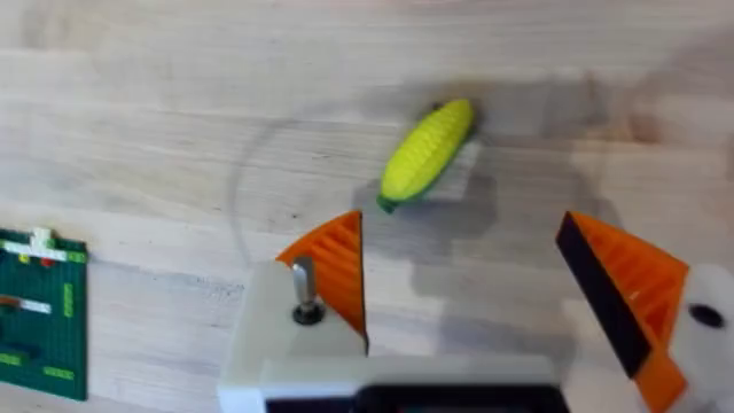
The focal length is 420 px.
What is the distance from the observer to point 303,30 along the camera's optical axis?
31.3 centimetres

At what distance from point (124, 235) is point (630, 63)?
415mm

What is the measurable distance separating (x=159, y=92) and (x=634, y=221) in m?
0.372

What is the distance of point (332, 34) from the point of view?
0.309 m

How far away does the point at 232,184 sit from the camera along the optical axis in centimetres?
34.1

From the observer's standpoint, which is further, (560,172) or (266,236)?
(266,236)

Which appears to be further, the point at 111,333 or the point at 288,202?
the point at 111,333

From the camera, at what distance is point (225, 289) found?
357mm

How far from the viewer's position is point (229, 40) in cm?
32.6

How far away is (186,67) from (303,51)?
0.100 m

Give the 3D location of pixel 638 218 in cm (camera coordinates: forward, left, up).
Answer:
(28.1, -18.5, -0.5)

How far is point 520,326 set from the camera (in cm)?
30.8

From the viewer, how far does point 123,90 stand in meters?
0.351

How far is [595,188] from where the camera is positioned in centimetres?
28.4

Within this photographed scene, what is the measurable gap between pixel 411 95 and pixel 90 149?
0.283 metres

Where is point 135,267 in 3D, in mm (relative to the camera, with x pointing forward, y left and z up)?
(373, 204, -51)

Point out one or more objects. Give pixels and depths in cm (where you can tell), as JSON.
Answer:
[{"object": "green circuit board", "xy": [40, 310], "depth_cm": 39.5}, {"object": "screw", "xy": [304, 291]}, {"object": "vegetable", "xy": [427, 152], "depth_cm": 27.6}]

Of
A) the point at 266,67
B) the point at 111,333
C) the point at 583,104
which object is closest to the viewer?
the point at 583,104
